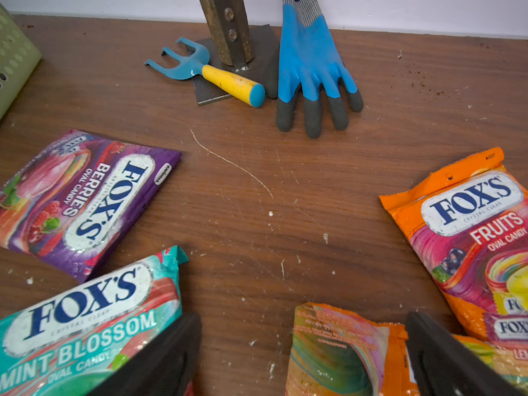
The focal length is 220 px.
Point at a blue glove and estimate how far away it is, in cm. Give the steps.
Location: (313, 69)
Endpoints: (265, 80), (340, 56)
Apparent size = √((340 − 265)² + (80 − 56)²) = 79 px
Actual size ≈ 11.0 cm
Depth = focal length × actual size ÷ apparent size = 220 × 11.0 ÷ 79 = 30.6 cm
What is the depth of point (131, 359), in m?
0.074
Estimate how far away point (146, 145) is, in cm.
27.3
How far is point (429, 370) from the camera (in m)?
0.078
